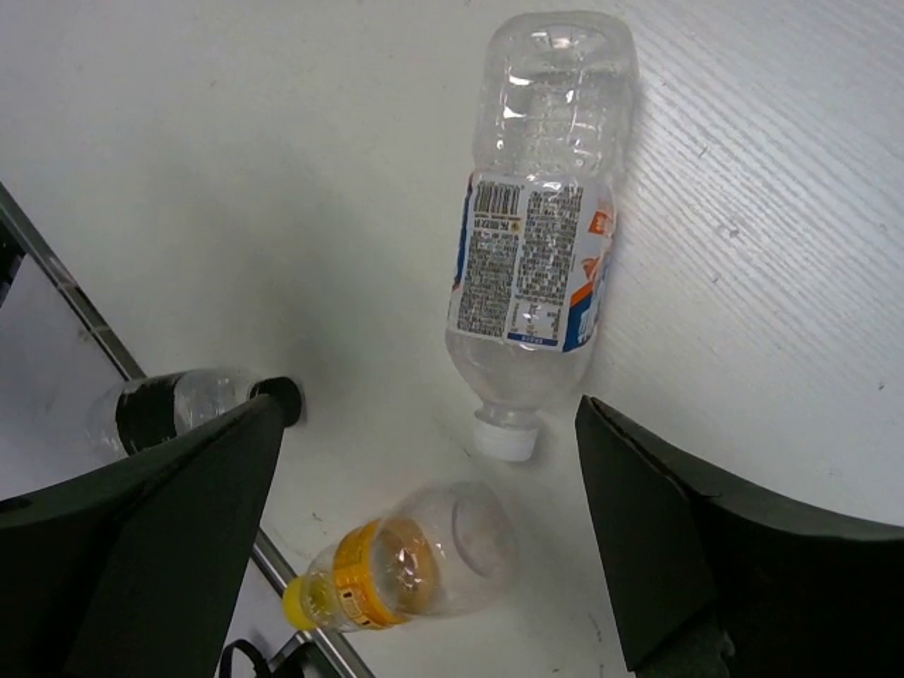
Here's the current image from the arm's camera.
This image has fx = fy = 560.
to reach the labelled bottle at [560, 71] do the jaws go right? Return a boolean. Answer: true
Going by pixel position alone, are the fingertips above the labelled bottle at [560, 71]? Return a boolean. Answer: false
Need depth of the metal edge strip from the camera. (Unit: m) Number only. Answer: 0.379
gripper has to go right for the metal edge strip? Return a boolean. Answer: false
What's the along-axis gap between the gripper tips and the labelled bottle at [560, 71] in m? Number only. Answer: 0.148
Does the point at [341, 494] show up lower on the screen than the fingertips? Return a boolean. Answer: true
